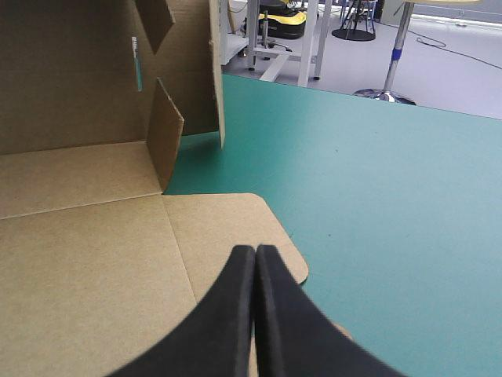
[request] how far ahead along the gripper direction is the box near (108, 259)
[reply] 162 millimeters
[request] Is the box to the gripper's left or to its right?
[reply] Left
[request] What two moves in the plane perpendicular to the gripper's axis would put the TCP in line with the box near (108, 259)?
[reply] Left by 114 millimeters and down by 103 millimeters
